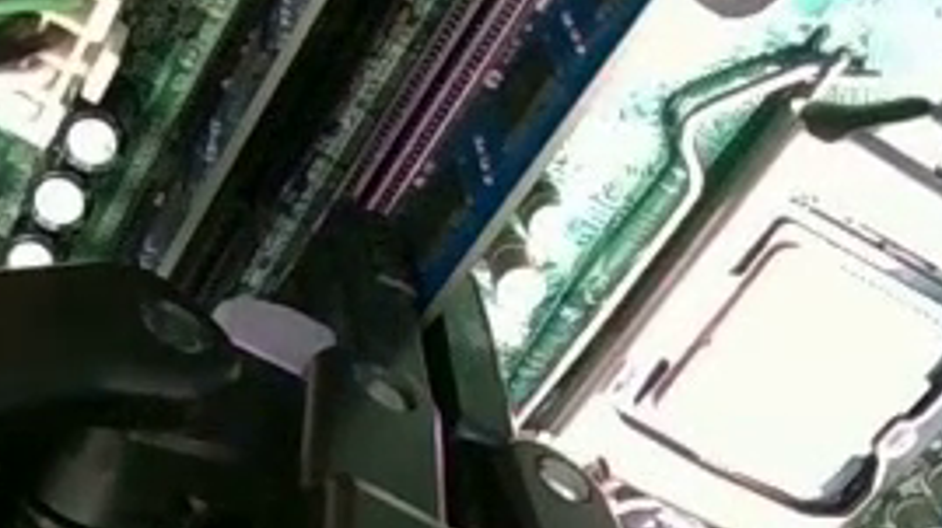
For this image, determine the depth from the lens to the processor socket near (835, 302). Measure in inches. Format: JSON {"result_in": 6.9}
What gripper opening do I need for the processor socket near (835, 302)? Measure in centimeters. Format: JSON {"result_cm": 5.5}
